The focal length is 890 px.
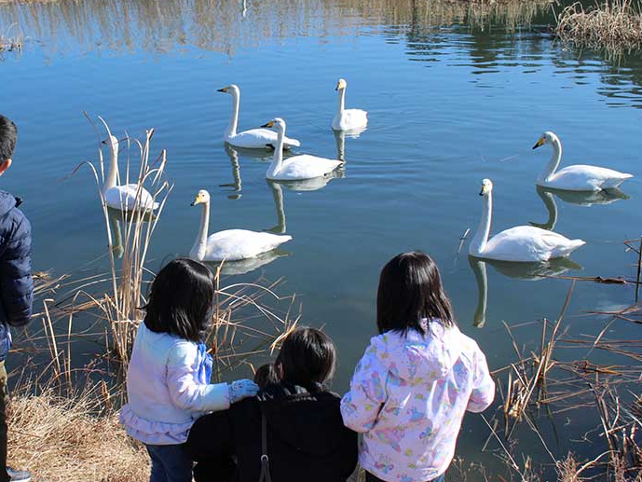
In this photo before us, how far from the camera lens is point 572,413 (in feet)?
19.6

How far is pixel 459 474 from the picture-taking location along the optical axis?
525 centimetres

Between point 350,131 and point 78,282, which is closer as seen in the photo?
point 78,282

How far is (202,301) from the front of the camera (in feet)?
11.6

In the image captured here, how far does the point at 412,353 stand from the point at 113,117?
31.4ft

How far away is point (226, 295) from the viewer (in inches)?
282

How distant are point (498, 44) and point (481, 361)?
14182mm

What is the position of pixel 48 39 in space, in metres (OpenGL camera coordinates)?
(-5.38, 3.99, -17.16)

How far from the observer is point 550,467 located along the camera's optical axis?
5.47 m

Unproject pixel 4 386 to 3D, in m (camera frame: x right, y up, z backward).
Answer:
(-1.36, -0.62, -3.71)

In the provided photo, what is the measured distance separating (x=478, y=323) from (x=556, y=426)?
1.58 m

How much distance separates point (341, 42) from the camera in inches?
662

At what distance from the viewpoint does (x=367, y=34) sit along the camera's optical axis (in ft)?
57.5

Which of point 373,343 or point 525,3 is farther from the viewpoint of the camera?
point 525,3

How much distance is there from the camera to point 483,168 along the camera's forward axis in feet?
35.0

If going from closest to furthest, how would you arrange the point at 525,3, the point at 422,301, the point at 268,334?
1. the point at 422,301
2. the point at 268,334
3. the point at 525,3

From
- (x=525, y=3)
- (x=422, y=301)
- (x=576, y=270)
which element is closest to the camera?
(x=422, y=301)

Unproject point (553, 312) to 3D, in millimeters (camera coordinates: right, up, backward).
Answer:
(1874, -582, -7490)

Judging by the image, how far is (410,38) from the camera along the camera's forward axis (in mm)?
17255

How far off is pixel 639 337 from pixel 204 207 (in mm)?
3850

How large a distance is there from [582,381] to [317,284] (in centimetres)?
240

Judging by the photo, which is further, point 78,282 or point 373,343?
point 78,282

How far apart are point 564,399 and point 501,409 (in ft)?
1.60
